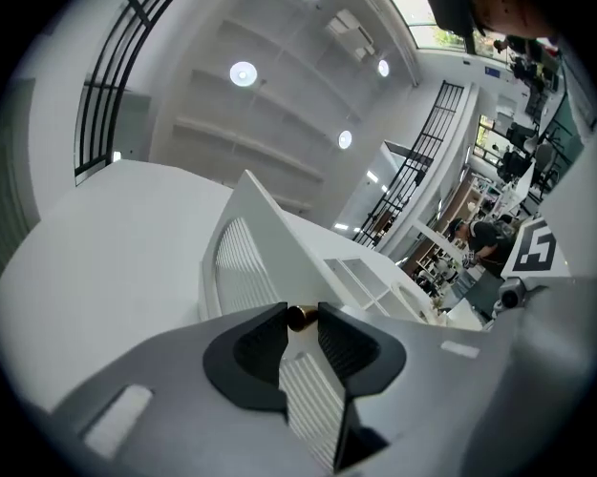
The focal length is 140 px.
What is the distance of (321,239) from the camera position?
1554 millimetres

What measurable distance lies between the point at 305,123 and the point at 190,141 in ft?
9.88

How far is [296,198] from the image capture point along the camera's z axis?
5079 mm

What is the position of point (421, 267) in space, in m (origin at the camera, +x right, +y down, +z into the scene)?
(6.122, 1.470, 5.809)

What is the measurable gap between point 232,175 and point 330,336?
4.32 m

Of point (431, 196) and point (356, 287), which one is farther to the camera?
point (431, 196)

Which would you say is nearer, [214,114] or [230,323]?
[230,323]

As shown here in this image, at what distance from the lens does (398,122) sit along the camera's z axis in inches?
134.10

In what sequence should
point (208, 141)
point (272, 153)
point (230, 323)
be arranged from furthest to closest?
point (272, 153) > point (208, 141) > point (230, 323)

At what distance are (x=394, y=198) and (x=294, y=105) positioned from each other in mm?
3921

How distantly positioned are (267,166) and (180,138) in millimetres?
2392

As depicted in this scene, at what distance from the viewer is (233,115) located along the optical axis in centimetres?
263.2

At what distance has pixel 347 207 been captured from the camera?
5.31 metres

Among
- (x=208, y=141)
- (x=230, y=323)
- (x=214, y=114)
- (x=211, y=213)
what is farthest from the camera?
(x=208, y=141)

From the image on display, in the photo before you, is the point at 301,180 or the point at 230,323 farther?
the point at 301,180

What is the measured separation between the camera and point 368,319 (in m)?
0.07

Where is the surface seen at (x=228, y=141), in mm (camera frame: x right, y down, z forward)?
(-1737, -2407, 2981)

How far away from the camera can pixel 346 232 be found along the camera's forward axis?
618.7 cm

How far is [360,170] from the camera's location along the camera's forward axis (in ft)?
14.99

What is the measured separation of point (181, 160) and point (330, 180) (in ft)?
15.50

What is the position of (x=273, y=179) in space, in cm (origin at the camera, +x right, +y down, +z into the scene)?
(-76.4, -180.5, 420.5)

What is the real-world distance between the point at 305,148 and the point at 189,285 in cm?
455.1

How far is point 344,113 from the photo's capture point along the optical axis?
3.45 meters
